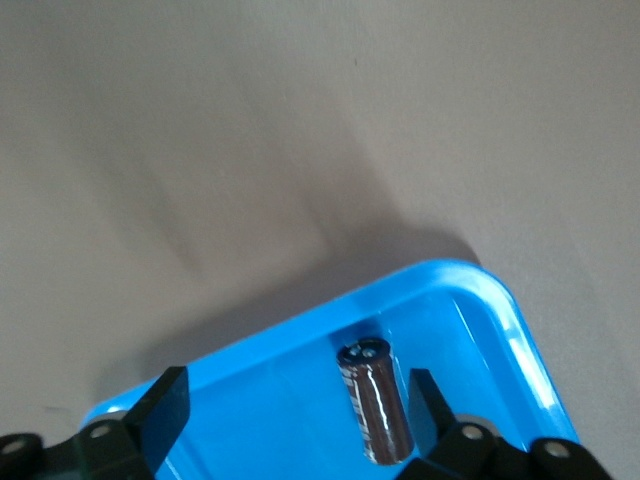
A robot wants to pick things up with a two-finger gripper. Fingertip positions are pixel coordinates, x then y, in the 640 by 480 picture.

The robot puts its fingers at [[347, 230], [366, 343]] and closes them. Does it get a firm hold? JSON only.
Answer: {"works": true}

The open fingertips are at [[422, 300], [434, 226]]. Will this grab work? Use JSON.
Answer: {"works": true}

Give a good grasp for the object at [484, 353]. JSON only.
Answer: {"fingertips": [[394, 313], [419, 221]]}

